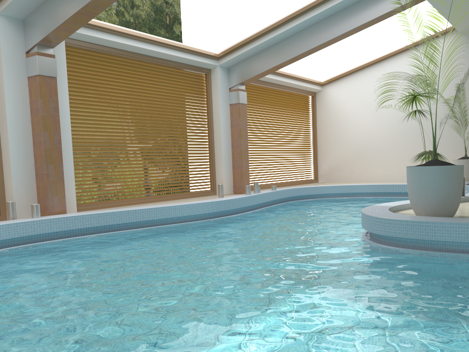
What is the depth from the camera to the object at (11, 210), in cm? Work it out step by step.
Opposite edges: (10, 201), (11, 219)
Physical size across the view: about 26.8 cm
Apparent size = sqrt((11 - 10)^2 + (219 - 201)^2) = 18 px
Focal length: about 470 px
Distance from the camera = focal length * physical size / apparent size = 470 * 26.8 / 18 = 699.8 cm
